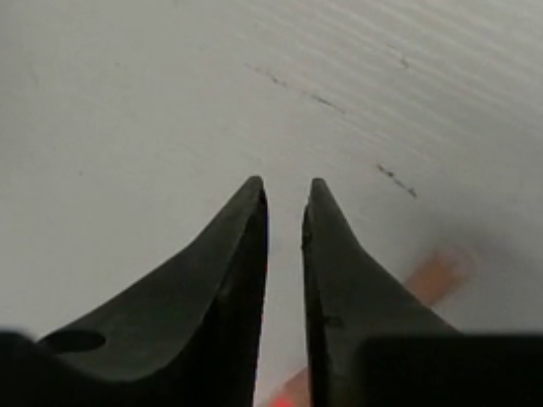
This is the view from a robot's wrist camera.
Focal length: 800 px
- I'd like the distance from the camera to the spot at pixel (499,116). I need it in inches.
- 9.6 in.
- How far is the spot at pixel (311,82) from where the picture was taken in inches?
- 10.3 in.
- Depth of the spot at pixel (108,213) minus depth of the spot at pixel (270,306) in inches?
- 8.4 in.
- Tell me the distance between the camera and the spot at pixel (367,223). I need it in inches.
- 10.5 in.
- distance from camera to the spot at pixel (142,37) in inches?
- 11.0 in.
- Any idea how far the spot at pixel (311,82) is from the spot at pixel (464,167) in inches?
- 2.3 in.
- depth from camera for the spot at pixel (464,167)
I need it in inches.
- 9.9 in.
